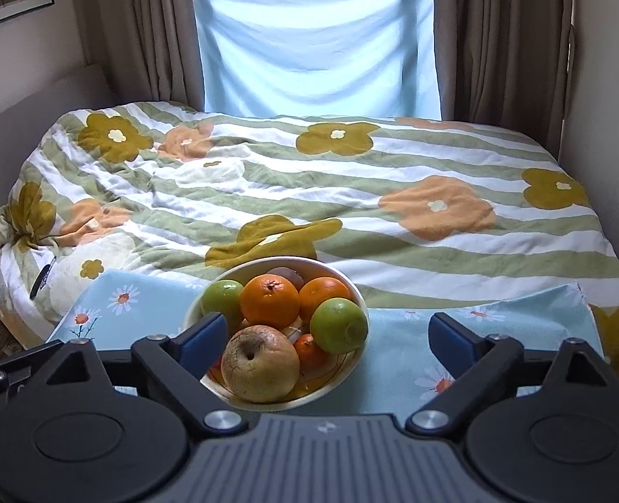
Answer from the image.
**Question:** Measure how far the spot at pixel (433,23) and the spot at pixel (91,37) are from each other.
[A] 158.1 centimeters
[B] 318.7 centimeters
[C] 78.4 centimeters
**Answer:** A

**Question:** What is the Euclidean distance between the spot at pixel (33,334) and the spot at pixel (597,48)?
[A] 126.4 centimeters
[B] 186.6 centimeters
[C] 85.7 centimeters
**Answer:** B

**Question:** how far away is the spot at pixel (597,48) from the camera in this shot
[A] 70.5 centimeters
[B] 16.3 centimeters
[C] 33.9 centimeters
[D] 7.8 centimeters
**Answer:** A

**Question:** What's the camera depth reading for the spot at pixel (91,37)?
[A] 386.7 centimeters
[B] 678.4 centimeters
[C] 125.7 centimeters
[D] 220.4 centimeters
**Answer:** C

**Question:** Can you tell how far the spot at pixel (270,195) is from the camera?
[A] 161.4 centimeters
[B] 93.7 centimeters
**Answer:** B

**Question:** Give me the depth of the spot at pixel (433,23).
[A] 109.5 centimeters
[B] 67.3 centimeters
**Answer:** A

